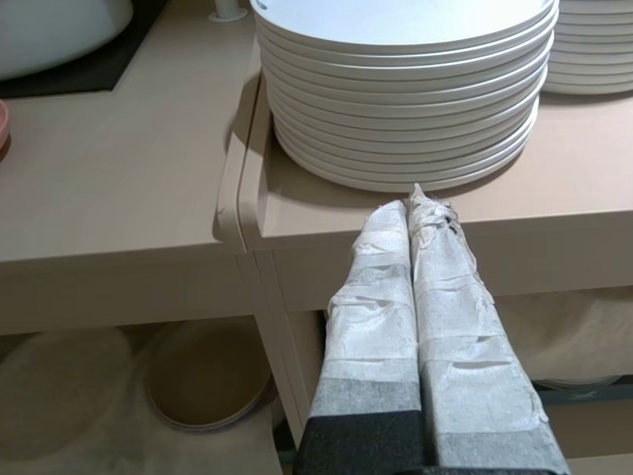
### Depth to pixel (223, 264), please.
It's about 39.7 centimetres away.

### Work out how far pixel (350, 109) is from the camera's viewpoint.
34.1 centimetres, roughly.

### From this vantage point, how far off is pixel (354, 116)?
About 34.4 centimetres.

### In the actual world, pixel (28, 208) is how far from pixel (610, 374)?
Close to 73.7 centimetres.

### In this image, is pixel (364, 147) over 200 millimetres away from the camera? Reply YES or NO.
YES

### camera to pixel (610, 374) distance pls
That's 68.0 centimetres.

